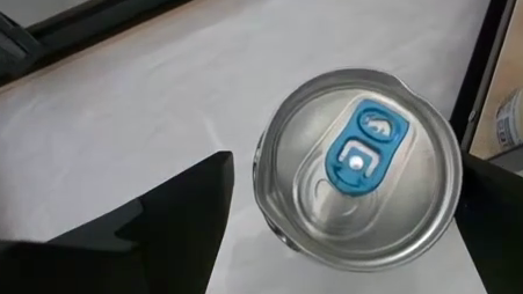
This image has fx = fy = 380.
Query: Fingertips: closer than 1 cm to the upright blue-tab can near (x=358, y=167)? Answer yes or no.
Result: no
